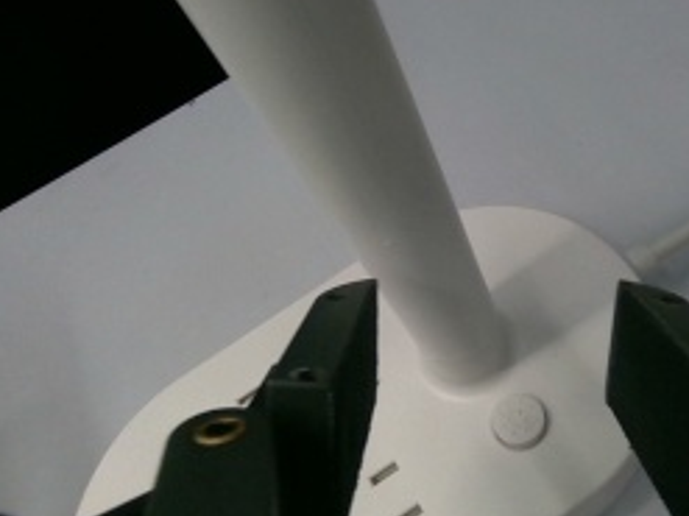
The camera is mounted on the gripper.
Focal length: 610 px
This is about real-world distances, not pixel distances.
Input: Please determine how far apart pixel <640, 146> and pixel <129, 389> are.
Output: Around 21.8 centimetres.
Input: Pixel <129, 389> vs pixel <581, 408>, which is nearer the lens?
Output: Pixel <581, 408>.
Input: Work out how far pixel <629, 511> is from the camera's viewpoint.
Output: Around 15.4 centimetres.
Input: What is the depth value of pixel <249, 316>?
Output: Around 24.4 centimetres.
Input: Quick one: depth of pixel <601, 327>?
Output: Around 15.5 centimetres.
